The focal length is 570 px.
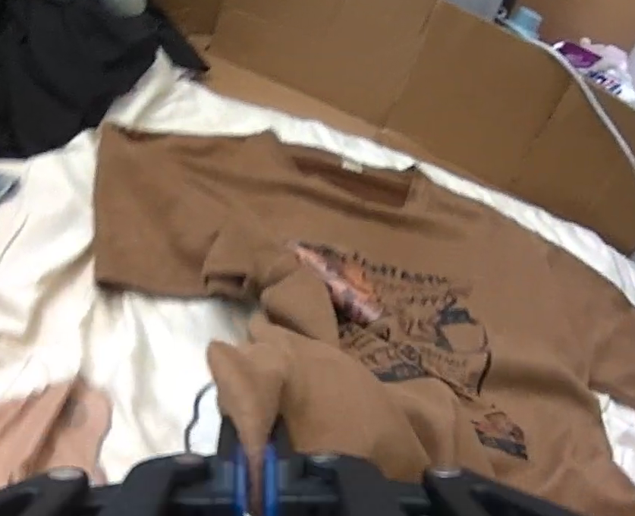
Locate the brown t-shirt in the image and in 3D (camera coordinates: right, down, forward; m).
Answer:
(406, 250), at (0.090, -0.008, 0.562)

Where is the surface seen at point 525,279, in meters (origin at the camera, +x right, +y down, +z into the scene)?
(0.239, 0.022, 0.613)

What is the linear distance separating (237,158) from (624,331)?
1.671 ft

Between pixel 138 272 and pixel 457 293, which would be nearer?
pixel 138 272

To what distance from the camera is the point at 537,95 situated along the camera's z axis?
68.6 cm

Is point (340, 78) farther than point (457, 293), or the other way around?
point (340, 78)

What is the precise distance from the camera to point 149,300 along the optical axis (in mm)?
413

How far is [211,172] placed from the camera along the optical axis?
52.6cm

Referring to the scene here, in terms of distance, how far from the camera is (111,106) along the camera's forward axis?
1.726 ft

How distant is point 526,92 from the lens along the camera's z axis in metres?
0.690

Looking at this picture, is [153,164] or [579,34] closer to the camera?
[153,164]

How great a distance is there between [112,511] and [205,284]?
0.363 metres

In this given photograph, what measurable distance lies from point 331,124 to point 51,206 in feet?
1.395

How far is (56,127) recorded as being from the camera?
1.557ft

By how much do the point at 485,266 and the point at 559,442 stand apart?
0.735 feet

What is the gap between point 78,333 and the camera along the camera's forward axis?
36.6cm

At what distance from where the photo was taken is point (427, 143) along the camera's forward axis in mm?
783

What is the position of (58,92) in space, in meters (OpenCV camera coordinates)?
(-0.243, -0.163, 0.479)
